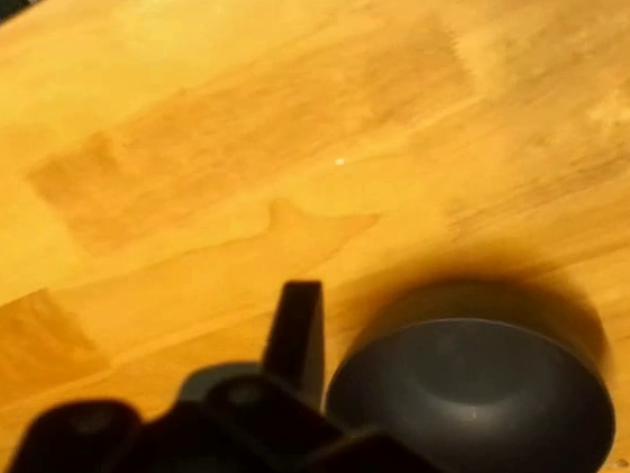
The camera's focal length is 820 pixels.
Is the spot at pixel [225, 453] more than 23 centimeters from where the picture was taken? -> no
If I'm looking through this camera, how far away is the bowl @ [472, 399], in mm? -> 544 millimeters
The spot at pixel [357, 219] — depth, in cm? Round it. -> 49 centimeters
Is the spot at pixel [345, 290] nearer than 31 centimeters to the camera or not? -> no
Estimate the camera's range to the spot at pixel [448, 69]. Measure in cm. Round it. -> 42 centimeters
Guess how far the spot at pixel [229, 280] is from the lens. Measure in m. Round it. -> 0.53 meters
